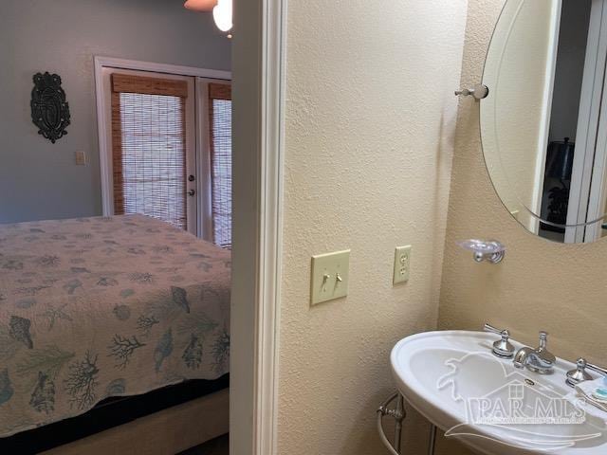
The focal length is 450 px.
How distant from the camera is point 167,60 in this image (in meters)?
4.10

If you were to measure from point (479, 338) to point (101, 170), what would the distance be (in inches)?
142

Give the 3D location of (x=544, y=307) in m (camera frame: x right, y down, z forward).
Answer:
(0.58, 0.19, 1.09)

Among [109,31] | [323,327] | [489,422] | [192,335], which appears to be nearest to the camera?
[489,422]

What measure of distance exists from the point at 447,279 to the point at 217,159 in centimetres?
359

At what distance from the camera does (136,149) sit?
411 centimetres

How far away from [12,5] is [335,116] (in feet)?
11.9

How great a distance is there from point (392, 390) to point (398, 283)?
0.29 metres

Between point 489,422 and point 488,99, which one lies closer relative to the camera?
point 489,422

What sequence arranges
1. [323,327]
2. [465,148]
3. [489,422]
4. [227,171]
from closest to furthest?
[489,422] < [323,327] < [465,148] < [227,171]

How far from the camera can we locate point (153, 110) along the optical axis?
414cm

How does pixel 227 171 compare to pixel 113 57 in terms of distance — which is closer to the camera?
pixel 113 57

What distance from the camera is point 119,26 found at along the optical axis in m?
3.82

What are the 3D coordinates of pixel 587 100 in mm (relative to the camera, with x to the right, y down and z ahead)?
(628, -282, 1003)

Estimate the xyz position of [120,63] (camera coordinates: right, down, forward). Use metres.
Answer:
(-1.56, -1.39, 3.86)

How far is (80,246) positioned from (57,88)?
6.14 feet

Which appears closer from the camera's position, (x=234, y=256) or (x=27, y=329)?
(x=234, y=256)

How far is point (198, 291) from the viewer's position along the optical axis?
1834 mm

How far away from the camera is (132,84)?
396 cm

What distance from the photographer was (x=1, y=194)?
3545mm

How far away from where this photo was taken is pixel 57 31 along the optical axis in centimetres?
358

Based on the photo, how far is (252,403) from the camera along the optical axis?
93 cm

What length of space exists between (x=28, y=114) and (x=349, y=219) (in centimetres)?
353
